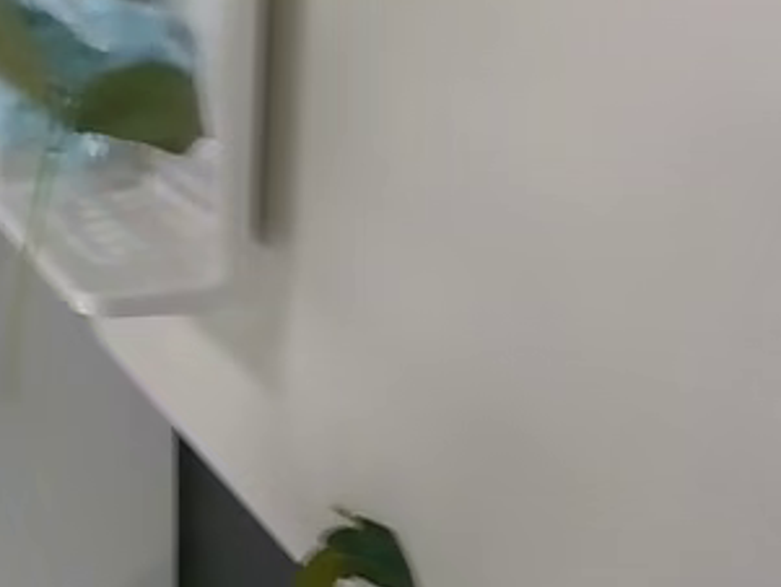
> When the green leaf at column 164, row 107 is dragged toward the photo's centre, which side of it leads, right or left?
right
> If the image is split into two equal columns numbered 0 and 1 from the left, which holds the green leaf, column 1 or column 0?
column 0
